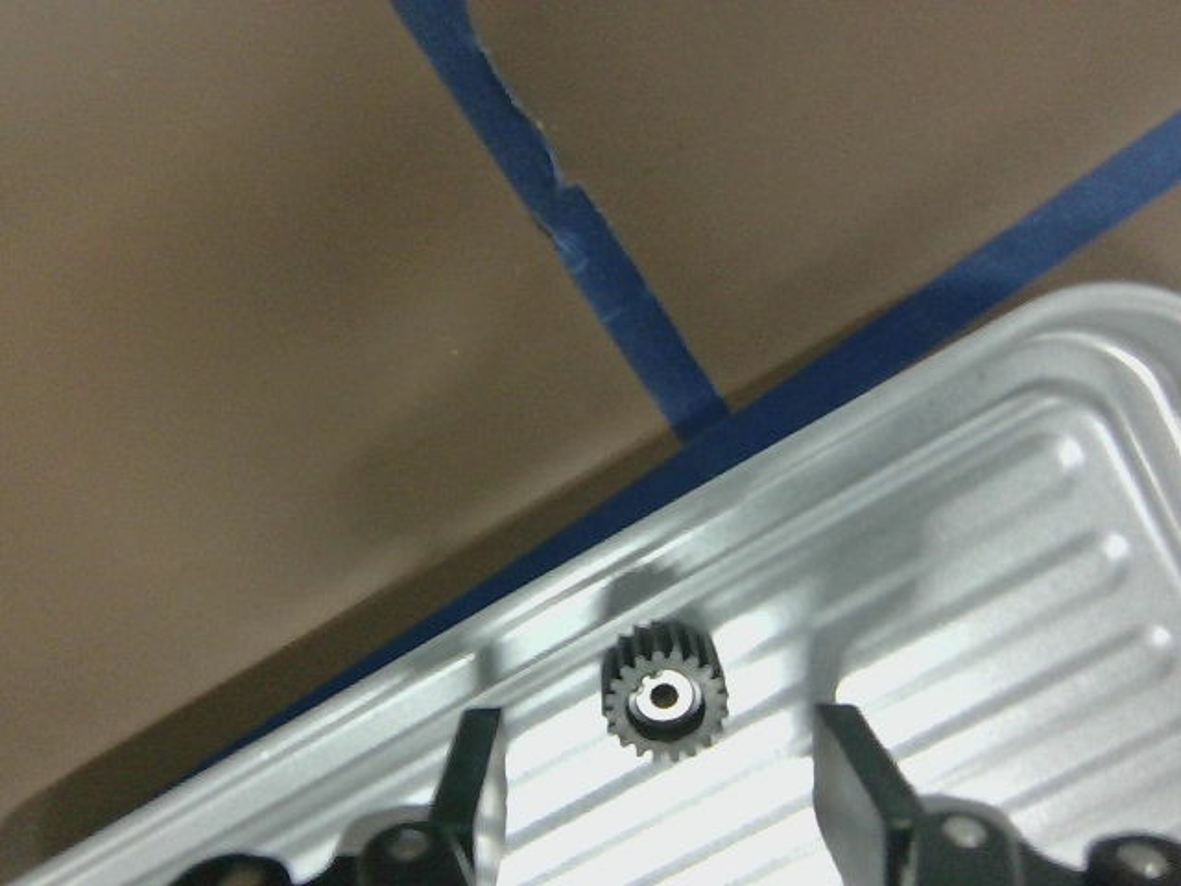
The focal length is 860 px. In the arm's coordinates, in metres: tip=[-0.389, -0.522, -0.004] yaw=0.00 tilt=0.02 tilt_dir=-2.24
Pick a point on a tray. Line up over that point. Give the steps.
Tray: at (995, 552)
Where the gripper would land: (657, 752)
Error right in the image ≈ 0.059 m
Error up in the image ≈ 0.039 m
Image right, in the arm's axes = (cos(yaw), sin(yaw)) = (cos(0.00), sin(0.00)) = (1.000, 0.000)
Image up, in the arm's axes = (-sin(yaw), cos(yaw)) = (0.000, 1.000)
Move = error right × image right + error up × image up = 0.059 × (1.000, 0.000) + 0.039 × (0.000, 1.000) = (0.059, 0.039) m
Target = tip + move = (-0.389, -0.522) + (0.059, 0.039) = (-0.330, -0.483) m
Distance to move = √(0.059² + 0.039²) = 0.071 m
Lined up before moving (within 0.02 m)? 0.071 ≥ 0.02, so no
